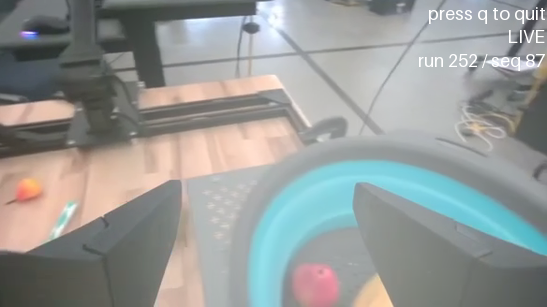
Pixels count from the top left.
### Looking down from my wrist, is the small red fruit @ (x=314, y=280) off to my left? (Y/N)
N.

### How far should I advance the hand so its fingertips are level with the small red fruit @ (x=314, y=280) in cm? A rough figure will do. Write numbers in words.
Six centimetres.

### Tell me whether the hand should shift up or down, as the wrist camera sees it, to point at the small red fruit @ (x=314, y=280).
Down.

